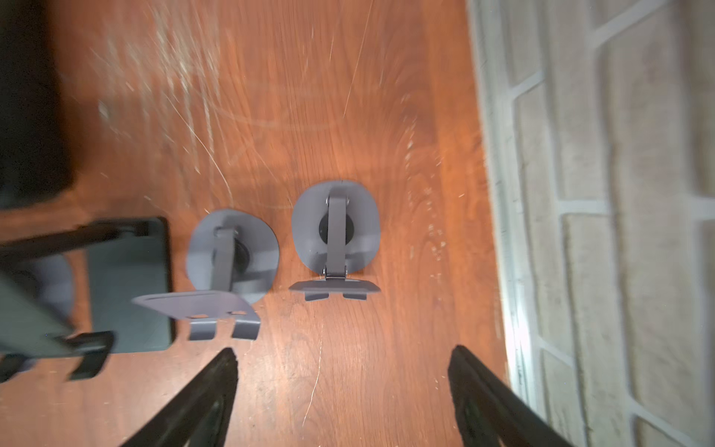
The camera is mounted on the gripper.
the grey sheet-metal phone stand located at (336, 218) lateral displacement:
0.9 centimeters left
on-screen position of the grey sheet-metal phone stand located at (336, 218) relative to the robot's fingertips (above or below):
above
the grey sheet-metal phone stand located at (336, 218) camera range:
21.7 centimeters
